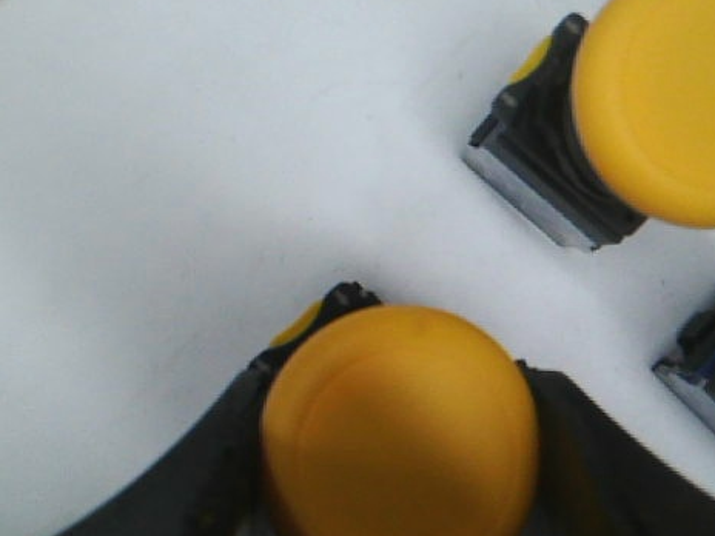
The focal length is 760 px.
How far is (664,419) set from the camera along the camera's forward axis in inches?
7.18

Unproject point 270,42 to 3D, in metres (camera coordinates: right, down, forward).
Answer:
(-0.020, -0.052, 0.175)

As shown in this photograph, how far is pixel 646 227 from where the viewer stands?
0.595ft

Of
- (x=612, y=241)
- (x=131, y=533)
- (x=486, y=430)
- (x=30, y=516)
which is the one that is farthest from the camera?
(x=30, y=516)

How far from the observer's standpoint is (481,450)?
9.5 cm

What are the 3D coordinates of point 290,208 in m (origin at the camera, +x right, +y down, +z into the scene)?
(-0.015, -0.014, 0.176)

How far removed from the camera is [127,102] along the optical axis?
0.173 m

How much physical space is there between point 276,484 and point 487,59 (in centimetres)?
11.9

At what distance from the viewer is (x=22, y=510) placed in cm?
17.4

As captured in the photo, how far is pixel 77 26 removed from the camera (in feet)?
0.565

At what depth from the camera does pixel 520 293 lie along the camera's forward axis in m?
0.179

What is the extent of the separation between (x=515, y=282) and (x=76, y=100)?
108 millimetres

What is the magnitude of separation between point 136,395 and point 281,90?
7.6 centimetres

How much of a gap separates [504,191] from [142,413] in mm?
96

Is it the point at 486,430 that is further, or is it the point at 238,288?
the point at 238,288

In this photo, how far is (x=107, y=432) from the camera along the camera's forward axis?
6.86 inches

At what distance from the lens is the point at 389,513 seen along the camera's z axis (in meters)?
0.094

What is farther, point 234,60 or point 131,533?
point 234,60

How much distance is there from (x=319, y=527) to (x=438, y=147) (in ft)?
0.346

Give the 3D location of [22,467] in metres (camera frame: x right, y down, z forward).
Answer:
(-0.073, 0.044, 0.173)

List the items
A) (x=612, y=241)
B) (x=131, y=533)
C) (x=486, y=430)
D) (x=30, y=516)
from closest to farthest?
(x=131, y=533)
(x=486, y=430)
(x=612, y=241)
(x=30, y=516)

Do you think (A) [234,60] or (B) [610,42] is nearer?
(B) [610,42]

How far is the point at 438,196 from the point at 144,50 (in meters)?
0.074
